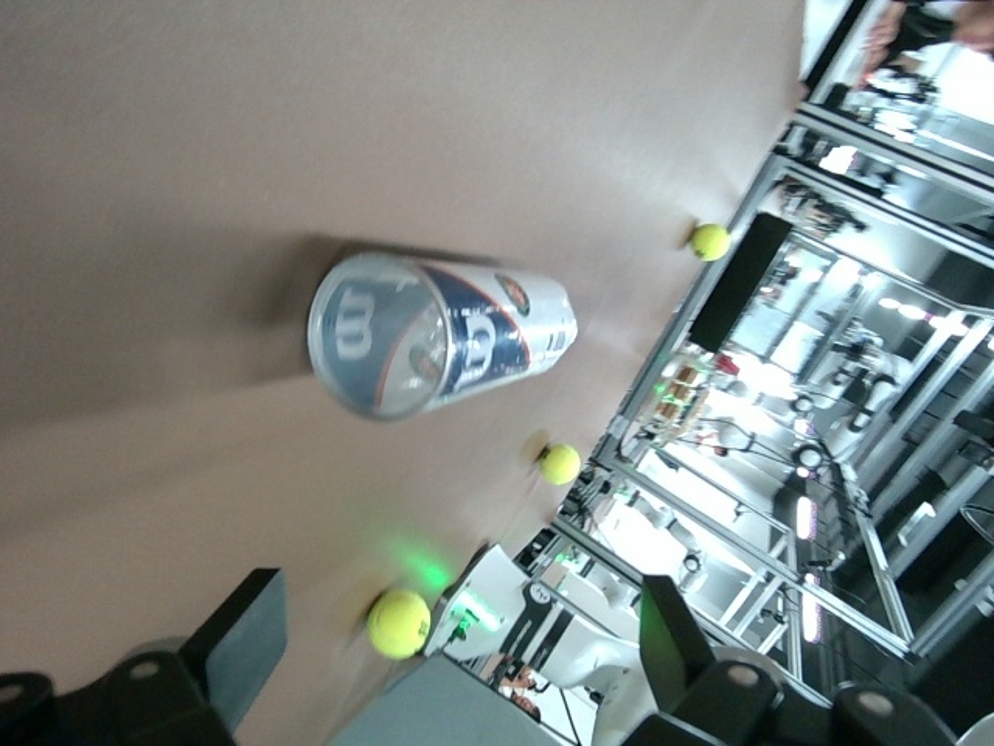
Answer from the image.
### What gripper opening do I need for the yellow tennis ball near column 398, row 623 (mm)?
65 millimeters

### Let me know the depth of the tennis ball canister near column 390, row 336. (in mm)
272 millimeters

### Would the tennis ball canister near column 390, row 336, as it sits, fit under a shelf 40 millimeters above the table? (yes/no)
No

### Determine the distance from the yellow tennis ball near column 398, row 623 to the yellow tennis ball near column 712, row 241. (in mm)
828 millimeters

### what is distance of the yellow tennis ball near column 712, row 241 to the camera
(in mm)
1073 millimeters

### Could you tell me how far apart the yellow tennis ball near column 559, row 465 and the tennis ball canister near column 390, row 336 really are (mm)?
759 millimeters

